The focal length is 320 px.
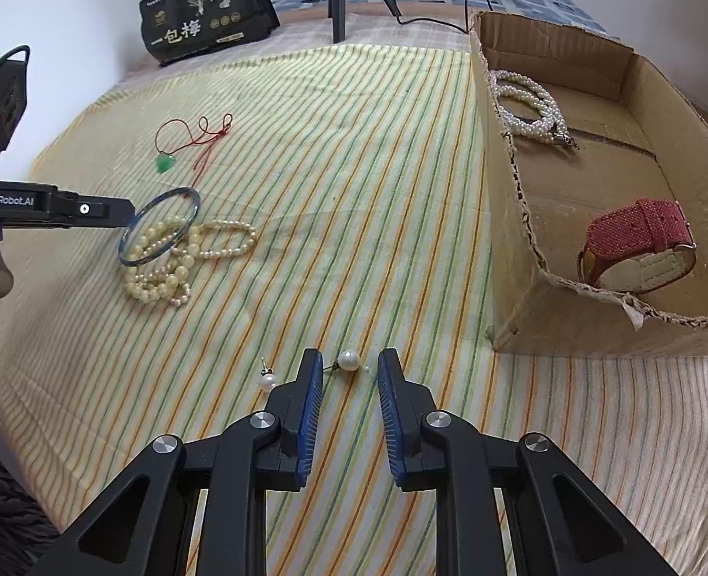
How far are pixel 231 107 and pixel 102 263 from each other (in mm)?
181

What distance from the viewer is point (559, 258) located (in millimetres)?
133

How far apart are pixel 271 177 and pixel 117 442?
0.183m

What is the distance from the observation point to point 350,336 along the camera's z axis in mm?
138

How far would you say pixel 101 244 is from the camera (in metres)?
0.197

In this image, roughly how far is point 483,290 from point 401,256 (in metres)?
0.042

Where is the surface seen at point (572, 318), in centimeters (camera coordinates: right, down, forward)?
(6.6, 1.0, 8.2)

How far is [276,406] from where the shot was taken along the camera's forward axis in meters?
0.085

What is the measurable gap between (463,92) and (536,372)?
21.3 cm

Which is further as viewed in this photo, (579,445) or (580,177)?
(580,177)

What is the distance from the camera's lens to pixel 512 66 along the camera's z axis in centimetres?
20.8

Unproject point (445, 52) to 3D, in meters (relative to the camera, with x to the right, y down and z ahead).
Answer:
(0.093, -0.234, 0.253)

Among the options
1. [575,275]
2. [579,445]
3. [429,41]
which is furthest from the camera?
[429,41]

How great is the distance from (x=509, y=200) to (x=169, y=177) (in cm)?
23.7

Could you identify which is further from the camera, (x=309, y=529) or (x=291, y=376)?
(x=291, y=376)

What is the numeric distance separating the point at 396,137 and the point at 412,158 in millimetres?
23

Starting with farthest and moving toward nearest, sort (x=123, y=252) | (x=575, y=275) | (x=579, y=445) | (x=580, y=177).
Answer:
(x=123, y=252), (x=580, y=177), (x=575, y=275), (x=579, y=445)

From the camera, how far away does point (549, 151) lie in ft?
0.553

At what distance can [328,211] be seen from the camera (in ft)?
0.559

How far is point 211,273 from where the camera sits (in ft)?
0.544

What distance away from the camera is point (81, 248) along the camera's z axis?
0.201m

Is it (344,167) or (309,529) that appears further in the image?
(344,167)

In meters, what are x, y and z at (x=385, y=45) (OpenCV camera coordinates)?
(0.036, -0.263, 0.280)
